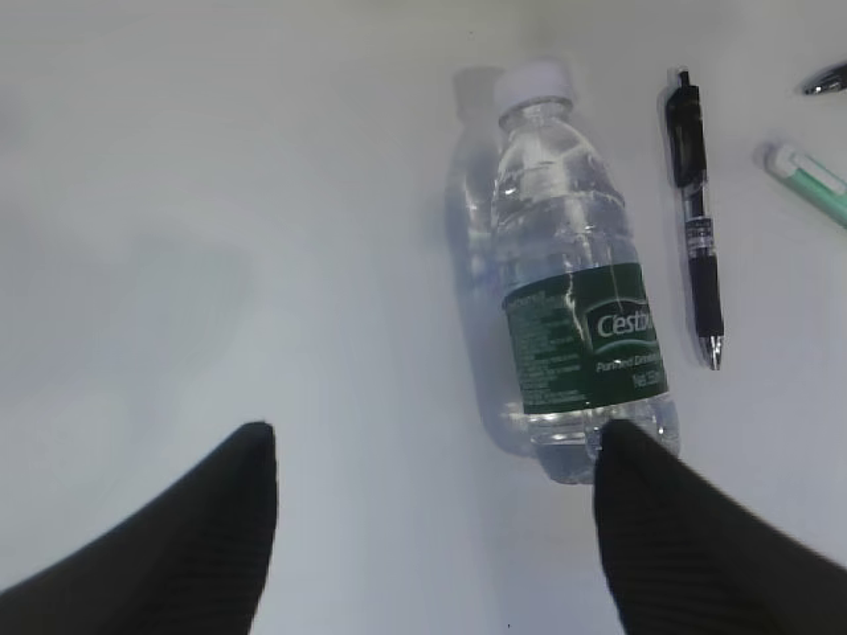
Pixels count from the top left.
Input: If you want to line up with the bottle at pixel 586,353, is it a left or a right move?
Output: right
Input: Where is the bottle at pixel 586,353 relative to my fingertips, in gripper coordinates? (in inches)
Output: right: 2.4 in, down: 1.5 in and forward: 5.0 in
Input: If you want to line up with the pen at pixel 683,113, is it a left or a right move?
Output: right
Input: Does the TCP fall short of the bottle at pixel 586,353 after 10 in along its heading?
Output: no
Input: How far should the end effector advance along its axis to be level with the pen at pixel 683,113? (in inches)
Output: 9.1 in
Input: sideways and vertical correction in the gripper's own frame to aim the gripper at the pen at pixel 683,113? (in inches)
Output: right: 4.8 in and up: 1.6 in
